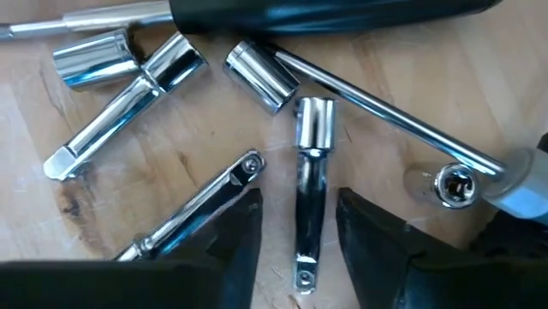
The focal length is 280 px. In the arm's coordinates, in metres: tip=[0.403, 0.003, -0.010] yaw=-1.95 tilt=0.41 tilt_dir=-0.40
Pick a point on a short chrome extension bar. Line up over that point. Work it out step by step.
Short chrome extension bar: at (310, 185)
Where the gripper would land: (298, 201)
Error right in the image ≈ 0.004 m
Error up in the image ≈ 0.007 m
Image right, in the arm's axes = (cos(yaw), sin(yaw)) = (cos(-1.95), sin(-1.95)) = (-0.370, -0.929)
Image up, in the arm's axes = (-sin(yaw), cos(yaw)) = (0.929, -0.370)
Move = error right · image right + error up · image up = 0.004 · (-0.370, -0.929) + 0.007 · (0.929, -0.370) = (0.005, -0.006) m
Goal = tip + move = (0.403, 0.003) + (0.005, -0.006) = (0.408, -0.003) m
Distance to move = √(0.005² + (-0.006)²) = 0.008 m
Lined up before the move (within 0.02 m)? 0.008 < 0.02, so yes
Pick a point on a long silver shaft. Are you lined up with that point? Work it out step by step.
Long silver shaft: at (386, 109)
Where the gripper would land: (298, 201)
Error right in the image ≈ 0.032 m
Error up in the image ≈ 0.035 m
Image right, in the arm's axes = (cos(yaw), sin(yaw)) = (cos(-1.95), sin(-1.95)) = (-0.370, -0.929)
Image up, in the arm's axes = (-sin(yaw), cos(yaw)) = (0.929, -0.370)
Move = error right · image right + error up · image up = 0.032 · (-0.370, -0.929) + 0.035 · (0.929, -0.370) = (0.021, -0.043) m
Goal = tip + move = (0.403, 0.003) + (0.021, -0.043) = (0.424, -0.040) m
Distance to move = √(0.021² + (-0.043)²) = 0.048 m
Lined up (within 0.02 m)? 0.048 ≥ 0.02, so no
